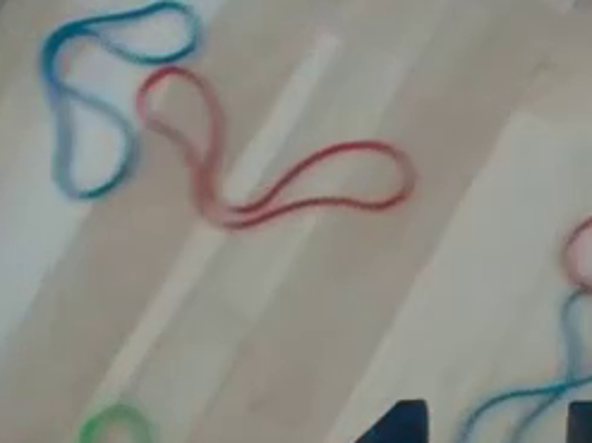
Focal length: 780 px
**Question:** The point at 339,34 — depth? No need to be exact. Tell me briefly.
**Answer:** It's 354 mm away.

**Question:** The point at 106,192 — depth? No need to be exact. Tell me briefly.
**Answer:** It's 357 mm away.

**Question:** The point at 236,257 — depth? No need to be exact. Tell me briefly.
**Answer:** It's 336 mm away.

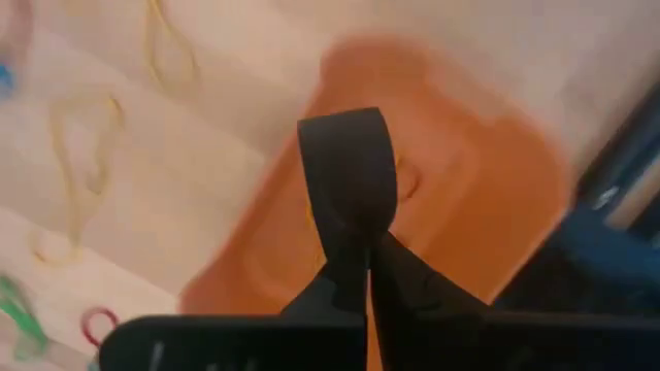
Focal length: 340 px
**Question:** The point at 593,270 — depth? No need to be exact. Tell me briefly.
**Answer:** It's 206 mm away.

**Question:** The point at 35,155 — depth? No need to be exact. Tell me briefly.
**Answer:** It's 251 mm away.

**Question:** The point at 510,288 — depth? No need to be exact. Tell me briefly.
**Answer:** It's 231 mm away.

